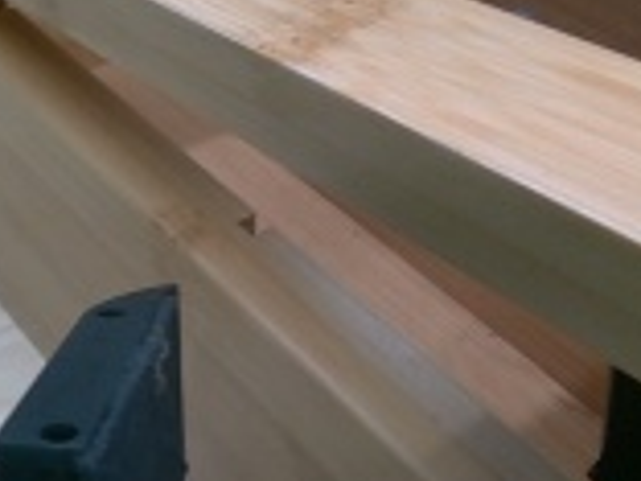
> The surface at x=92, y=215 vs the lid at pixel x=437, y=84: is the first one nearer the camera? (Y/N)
N
